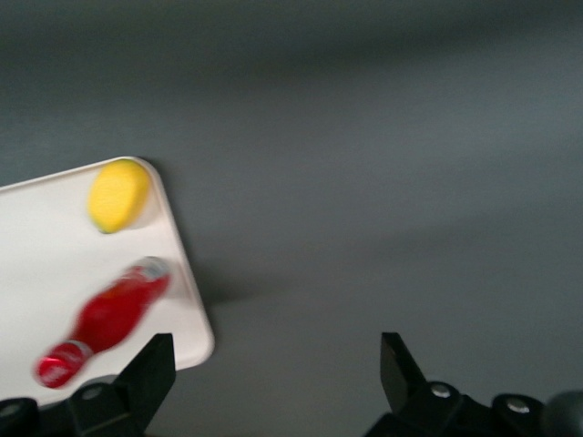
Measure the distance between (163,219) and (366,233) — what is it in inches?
9.55

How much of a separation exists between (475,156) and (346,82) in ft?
0.59

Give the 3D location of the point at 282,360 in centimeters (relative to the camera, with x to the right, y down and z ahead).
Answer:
(-1.6, 18.2, 45.2)

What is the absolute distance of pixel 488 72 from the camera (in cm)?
40.6

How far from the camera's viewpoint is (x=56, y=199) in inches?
15.66

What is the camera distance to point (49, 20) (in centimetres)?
36.8

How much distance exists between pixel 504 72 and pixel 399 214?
0.20 meters

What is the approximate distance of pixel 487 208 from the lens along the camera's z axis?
1.425ft

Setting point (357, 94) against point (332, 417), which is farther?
point (332, 417)

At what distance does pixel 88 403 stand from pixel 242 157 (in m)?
0.34

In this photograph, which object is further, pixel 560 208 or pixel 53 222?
pixel 560 208

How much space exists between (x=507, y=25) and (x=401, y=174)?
0.21 metres

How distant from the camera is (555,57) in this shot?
408 mm

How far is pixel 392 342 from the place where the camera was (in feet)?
0.41

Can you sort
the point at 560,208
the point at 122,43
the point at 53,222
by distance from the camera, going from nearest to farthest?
the point at 122,43
the point at 53,222
the point at 560,208

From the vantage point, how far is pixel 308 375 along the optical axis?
0.46m

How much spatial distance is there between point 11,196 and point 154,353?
1.290ft

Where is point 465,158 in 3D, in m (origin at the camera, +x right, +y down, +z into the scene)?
(0.205, -0.073, 0.422)

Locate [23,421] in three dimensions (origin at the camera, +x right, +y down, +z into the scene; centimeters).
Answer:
(-6.9, 5.1, 8.8)

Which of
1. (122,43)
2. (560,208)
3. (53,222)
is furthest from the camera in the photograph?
(560,208)

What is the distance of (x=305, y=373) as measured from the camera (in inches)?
18.02

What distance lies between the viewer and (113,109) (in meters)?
0.39

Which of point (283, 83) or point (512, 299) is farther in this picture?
point (512, 299)
